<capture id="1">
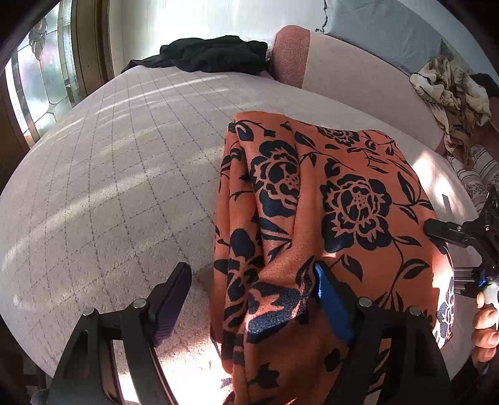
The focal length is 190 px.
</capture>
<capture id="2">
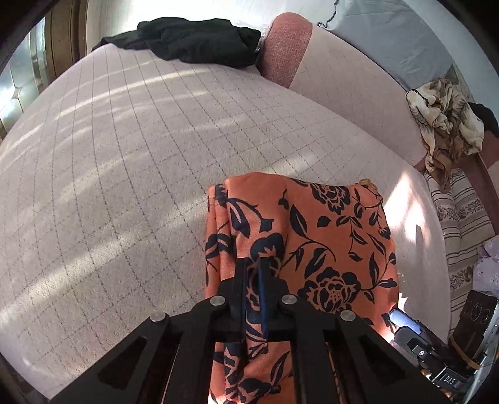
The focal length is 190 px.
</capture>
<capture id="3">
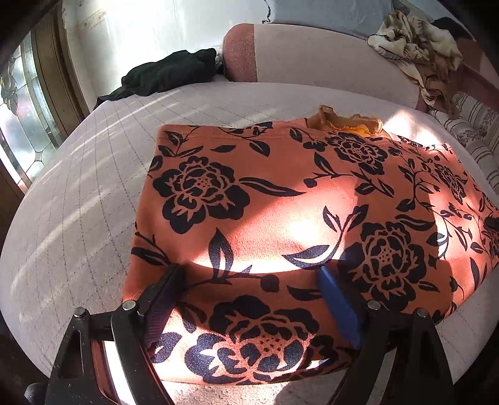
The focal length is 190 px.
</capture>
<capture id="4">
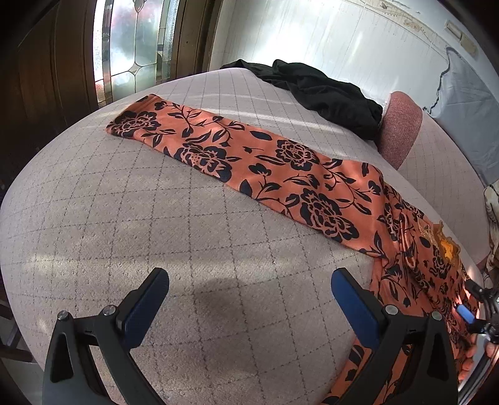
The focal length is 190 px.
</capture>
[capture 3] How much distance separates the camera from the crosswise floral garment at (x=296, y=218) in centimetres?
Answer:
From the lens, the crosswise floral garment at (x=296, y=218) is about 13.1 centimeters away.
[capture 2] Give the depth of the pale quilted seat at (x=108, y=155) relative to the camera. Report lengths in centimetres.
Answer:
Along the camera's viewing axis, the pale quilted seat at (x=108, y=155) is 18.0 centimeters out.
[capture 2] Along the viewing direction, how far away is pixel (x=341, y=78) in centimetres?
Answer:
Judging by eye, pixel (x=341, y=78) is 38.5 centimeters from the camera.
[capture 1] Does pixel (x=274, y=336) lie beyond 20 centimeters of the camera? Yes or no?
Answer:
no
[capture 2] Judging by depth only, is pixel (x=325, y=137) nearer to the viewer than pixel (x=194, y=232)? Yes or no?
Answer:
no
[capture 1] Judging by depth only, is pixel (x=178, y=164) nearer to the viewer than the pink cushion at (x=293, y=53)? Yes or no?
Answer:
yes
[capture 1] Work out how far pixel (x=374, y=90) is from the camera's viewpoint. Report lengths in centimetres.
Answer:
Relative to the camera, pixel (x=374, y=90) sits at a depth of 41.4 centimeters.
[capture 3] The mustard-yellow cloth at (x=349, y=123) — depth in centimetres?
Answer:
The camera is separated from the mustard-yellow cloth at (x=349, y=123) by 24.2 centimeters.
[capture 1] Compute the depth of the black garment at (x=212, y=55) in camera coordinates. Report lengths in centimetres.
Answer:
The distance from the camera to the black garment at (x=212, y=55) is 35.3 centimeters.
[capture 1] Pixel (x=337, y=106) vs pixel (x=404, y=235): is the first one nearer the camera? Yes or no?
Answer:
no
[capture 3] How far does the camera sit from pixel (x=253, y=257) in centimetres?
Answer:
The camera sees pixel (x=253, y=257) at a depth of 11.4 centimeters.
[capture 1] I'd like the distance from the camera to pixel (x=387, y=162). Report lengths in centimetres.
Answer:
Pixel (x=387, y=162) is at a depth of 17.5 centimeters.
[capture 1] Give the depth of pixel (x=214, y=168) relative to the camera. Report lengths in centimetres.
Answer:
The distance from the camera to pixel (x=214, y=168) is 19.3 centimeters.
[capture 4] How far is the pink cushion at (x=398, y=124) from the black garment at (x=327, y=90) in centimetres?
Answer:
Going straight from the pink cushion at (x=398, y=124) to the black garment at (x=327, y=90) covers 24.0 centimeters.
